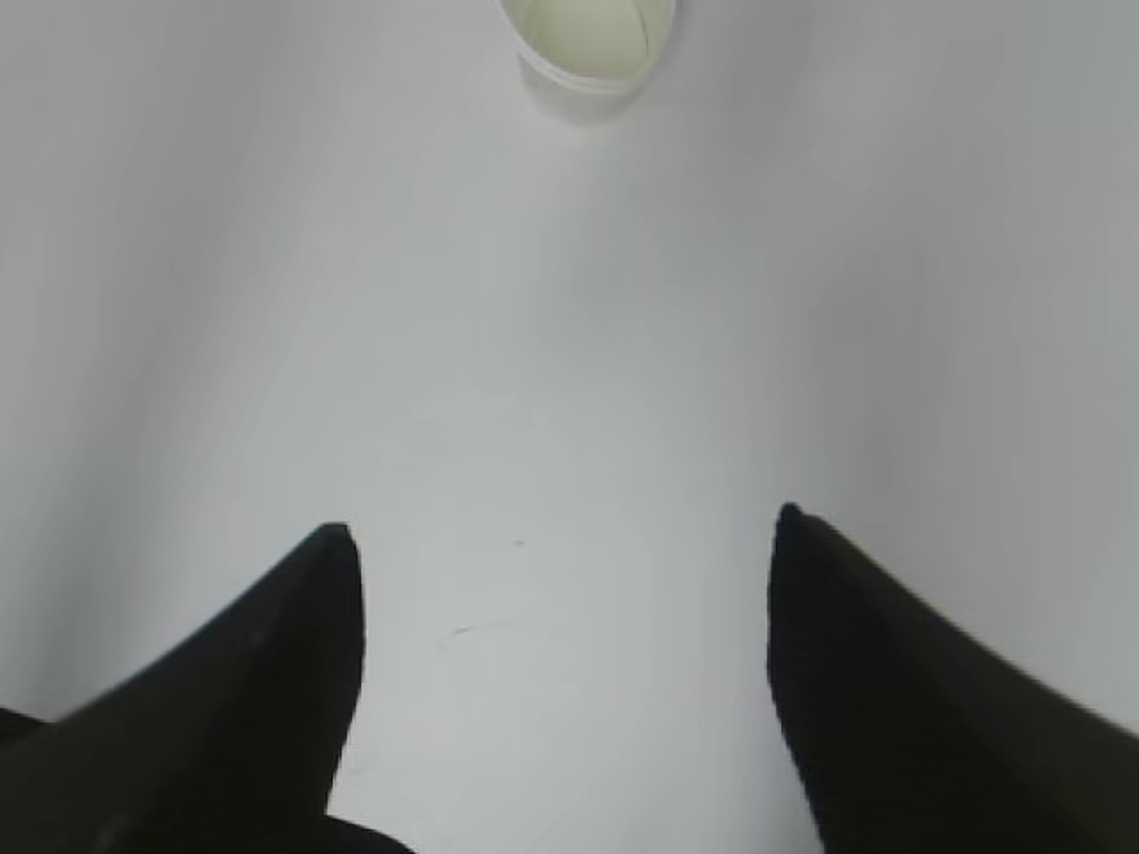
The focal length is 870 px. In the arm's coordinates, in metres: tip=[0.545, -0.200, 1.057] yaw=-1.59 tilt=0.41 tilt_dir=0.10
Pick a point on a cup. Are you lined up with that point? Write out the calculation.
Cup: at (588, 43)
Spot straight below the gripper: (584, 442)
Offset right in the picture ≈ 0.003 m
Offset up in the picture ≈ 0.177 m
Picture right, in the arm's axes = (cos(yaw), sin(yaw)) = (cos(-1.59), sin(-1.59)) = (-0.019, -1.000)
Picture up, in the arm's axes = (-sin(yaw), cos(yaw)) = (1.000, -0.019)
Move = offset right × picture right + offset up × picture up = 0.003 × (-0.019, -1.000) + 0.177 × (1.000, -0.019) = (0.177, -0.006) m
Target = tip + move = (0.545, -0.200) + (0.177, -0.006) = (0.722, -0.206) m
Length of the move = √(0.177² + (-0.006)²) = 0.177 m
Lined up (within 0.02 m)? 0.177 ≥ 0.02, so no
